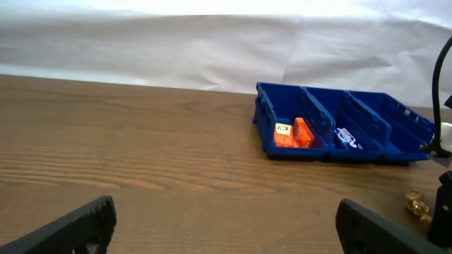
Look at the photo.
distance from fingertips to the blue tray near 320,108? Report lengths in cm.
35.5 cm.
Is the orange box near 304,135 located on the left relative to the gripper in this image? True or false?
False.
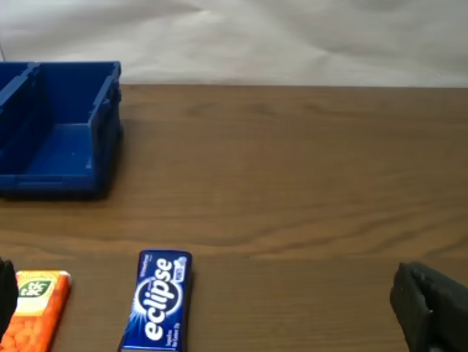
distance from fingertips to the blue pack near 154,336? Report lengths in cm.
16.5 cm.
